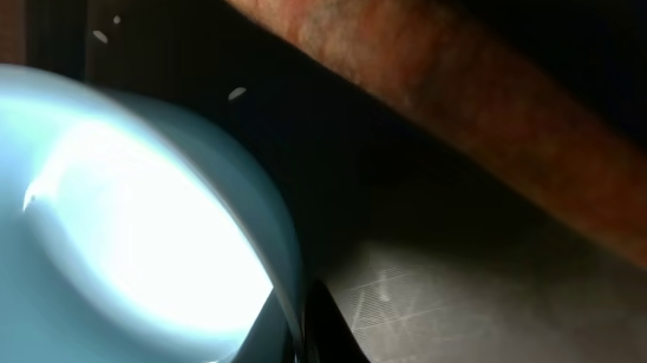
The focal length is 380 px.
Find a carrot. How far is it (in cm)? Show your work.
Pixel: (353, 11)
Edges: (428, 130), (491, 33)
Apparent size = √((491 − 428)² + (130 − 33)²) = 116 px
True size ≈ 2.0 cm
Depth = focal length × true size / apparent size = 380 × 2.0 / 116 = 6.6 cm
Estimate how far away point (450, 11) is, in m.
0.07
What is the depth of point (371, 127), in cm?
10.0
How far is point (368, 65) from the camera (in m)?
0.07
